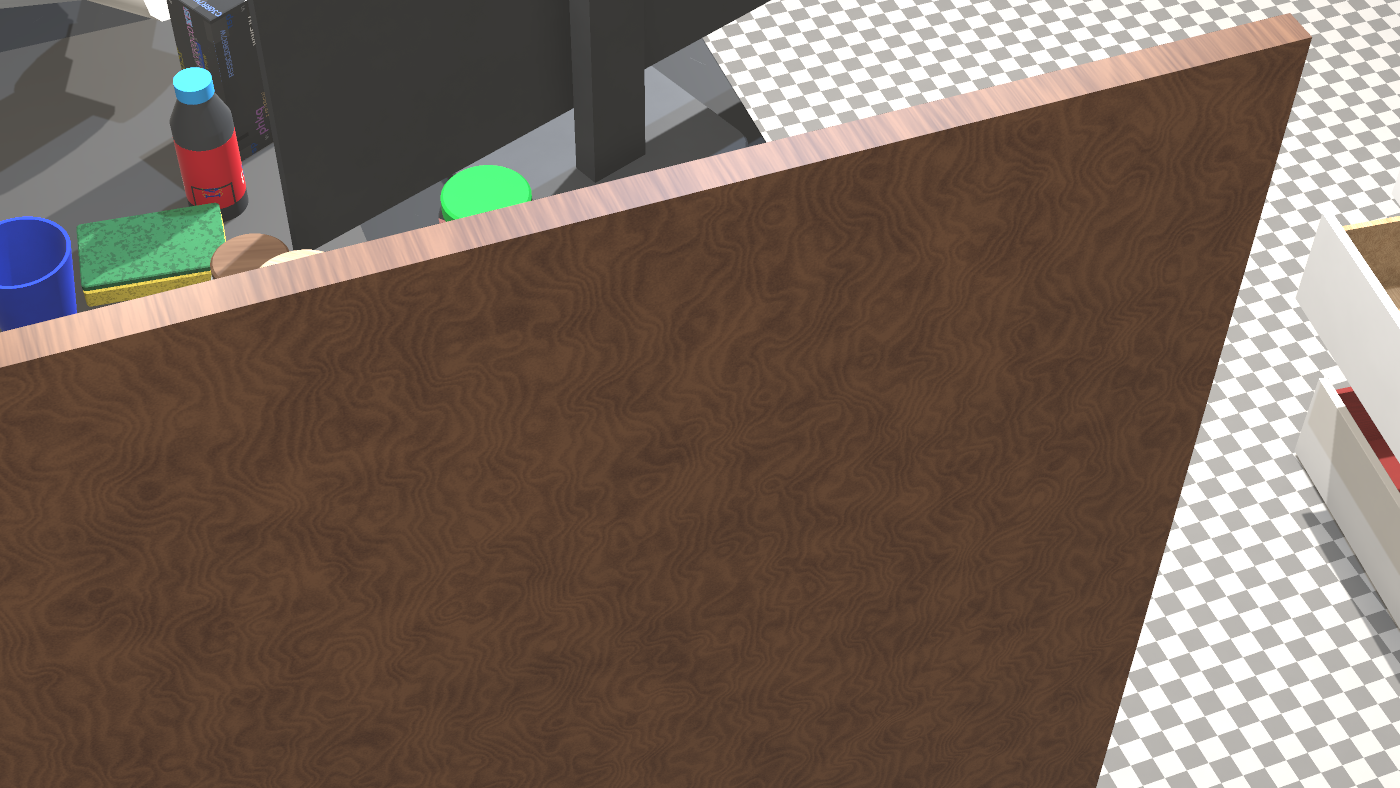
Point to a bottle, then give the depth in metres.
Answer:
(207, 145), 1.656 metres

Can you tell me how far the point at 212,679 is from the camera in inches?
40.99

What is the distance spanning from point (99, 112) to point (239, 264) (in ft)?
1.213

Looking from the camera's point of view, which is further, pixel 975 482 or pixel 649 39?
pixel 649 39

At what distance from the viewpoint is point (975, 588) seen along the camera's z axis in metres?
1.248

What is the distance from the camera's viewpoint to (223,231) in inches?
66.07

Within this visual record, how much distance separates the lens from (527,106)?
1667 millimetres

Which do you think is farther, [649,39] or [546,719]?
[649,39]

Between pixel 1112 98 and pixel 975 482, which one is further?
pixel 975 482

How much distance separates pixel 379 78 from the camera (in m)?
1.534

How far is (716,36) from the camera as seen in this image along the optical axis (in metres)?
3.399

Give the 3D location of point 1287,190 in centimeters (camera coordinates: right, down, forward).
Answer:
(89.1, -30.9, 316.6)

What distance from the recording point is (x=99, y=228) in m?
1.676

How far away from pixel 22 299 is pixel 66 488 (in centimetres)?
69.7

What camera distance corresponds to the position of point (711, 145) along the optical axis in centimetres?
177.5

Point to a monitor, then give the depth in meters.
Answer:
[472,94], 1.614 meters

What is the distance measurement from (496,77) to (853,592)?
605 mm

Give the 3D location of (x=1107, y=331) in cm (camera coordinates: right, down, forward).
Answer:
(21.7, -3.3, 111.1)

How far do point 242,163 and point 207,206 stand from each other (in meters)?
0.084
